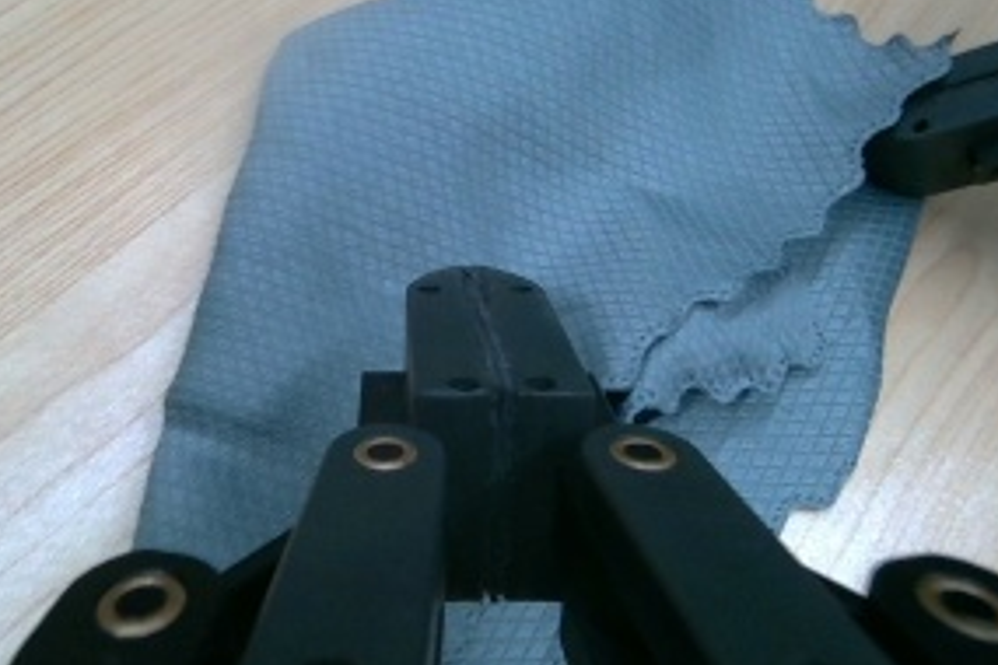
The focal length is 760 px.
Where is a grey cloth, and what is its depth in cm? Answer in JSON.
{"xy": [579, 120], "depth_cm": 16.2}
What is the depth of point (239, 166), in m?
0.162
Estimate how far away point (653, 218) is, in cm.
15.7
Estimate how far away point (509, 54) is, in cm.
16.1
